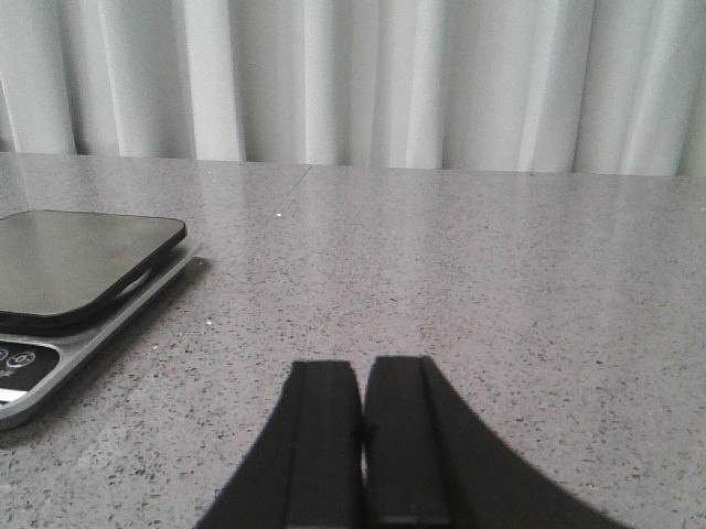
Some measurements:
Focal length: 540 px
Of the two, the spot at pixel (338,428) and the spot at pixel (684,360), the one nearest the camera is the spot at pixel (338,428).
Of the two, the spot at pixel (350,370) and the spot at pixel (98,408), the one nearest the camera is the spot at pixel (350,370).
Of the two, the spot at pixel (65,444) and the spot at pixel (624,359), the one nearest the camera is the spot at pixel (65,444).
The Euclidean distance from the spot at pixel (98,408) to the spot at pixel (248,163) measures 47 cm.
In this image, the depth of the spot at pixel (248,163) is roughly 70 cm.
